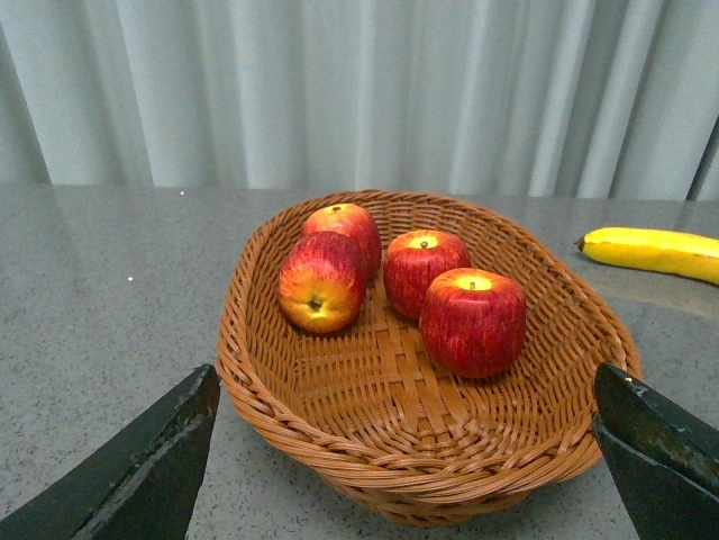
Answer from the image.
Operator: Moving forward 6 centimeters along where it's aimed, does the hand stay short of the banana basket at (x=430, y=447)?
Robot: Yes
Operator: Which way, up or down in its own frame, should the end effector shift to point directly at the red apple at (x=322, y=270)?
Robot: down
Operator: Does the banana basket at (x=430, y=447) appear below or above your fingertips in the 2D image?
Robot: Below
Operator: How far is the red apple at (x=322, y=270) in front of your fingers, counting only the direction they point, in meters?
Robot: 0.194
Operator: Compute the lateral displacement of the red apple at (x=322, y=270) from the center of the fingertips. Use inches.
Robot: 1.3 left
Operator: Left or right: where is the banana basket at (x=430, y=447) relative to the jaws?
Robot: right
